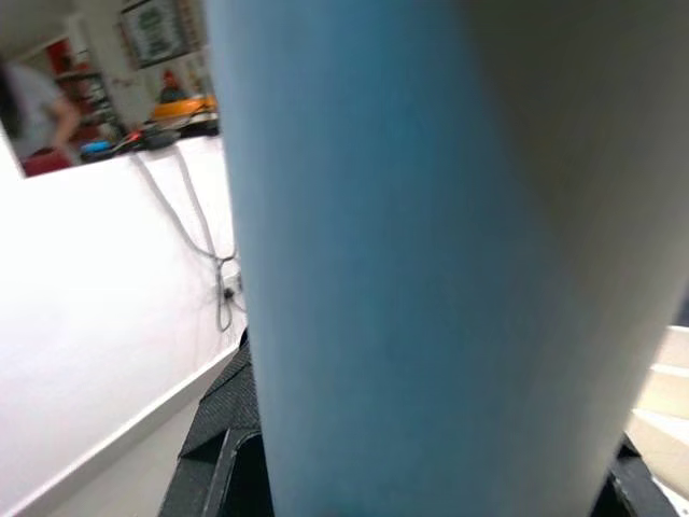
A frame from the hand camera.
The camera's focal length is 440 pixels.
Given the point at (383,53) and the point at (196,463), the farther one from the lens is the point at (196,463).
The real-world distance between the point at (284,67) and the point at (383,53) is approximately 0.9 centimeters.
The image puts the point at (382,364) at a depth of 5.0 centimeters.
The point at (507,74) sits 3.8 centimeters from the camera.
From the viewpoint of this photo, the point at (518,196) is 4.2 centimeters away.
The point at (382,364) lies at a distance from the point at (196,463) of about 3.4 centimeters.
